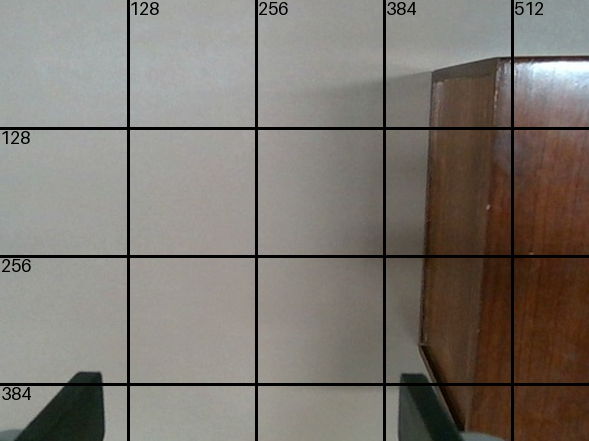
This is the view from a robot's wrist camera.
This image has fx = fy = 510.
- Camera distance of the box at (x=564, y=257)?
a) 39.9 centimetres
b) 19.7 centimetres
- a) 39.9 centimetres
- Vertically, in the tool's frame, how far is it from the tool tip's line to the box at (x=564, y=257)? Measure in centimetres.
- 0.4 centimetres up
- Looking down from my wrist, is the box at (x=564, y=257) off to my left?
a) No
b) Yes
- a) No
